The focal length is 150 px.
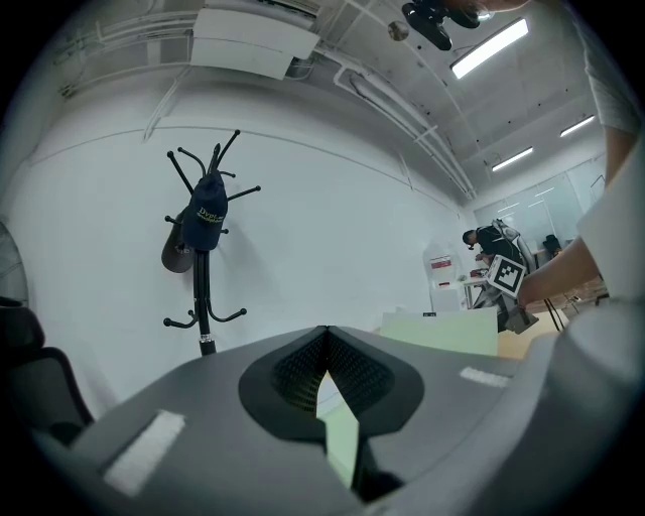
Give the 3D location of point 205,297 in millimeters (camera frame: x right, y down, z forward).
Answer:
(-364, 132, 383)

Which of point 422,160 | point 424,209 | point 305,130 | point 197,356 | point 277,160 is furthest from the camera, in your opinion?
point 422,160

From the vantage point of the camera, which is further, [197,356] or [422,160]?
[422,160]

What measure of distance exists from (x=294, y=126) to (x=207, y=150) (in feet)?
2.369

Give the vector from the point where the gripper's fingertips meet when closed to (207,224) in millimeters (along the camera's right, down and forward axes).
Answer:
(-354, -143, 268)

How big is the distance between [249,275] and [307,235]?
36.7 centimetres

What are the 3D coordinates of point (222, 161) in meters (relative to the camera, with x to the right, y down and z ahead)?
(-0.566, -0.513, 0.667)

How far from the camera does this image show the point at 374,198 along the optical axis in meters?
1.215

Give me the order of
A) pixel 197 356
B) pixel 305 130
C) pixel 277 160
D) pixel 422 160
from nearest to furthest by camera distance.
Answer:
1. pixel 197 356
2. pixel 277 160
3. pixel 305 130
4. pixel 422 160

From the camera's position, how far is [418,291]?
4.003ft

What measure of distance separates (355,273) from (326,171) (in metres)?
0.746

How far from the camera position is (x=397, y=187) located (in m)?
1.497

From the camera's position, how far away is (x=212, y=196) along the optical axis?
0.360 meters

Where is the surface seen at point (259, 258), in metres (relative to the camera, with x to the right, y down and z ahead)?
(-0.302, 0.018, 0.669)

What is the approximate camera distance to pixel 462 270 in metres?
2.122

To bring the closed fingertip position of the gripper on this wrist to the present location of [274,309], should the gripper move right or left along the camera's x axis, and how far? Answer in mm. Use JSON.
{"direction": "left", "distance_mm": 234}

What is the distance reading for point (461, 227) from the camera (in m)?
2.799

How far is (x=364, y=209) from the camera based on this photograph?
1108 mm

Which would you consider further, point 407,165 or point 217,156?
point 407,165

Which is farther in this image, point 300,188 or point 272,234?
point 300,188

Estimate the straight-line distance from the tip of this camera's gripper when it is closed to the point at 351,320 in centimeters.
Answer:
79.2

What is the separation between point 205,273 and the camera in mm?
399

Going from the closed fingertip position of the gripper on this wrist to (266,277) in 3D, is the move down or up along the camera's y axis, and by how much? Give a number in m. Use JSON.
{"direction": "down", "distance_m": 0.052}

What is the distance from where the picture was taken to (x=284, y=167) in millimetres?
855

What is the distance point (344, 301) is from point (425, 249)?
1.179 metres

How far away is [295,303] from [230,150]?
37.09 inches

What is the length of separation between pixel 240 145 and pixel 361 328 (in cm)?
133.0
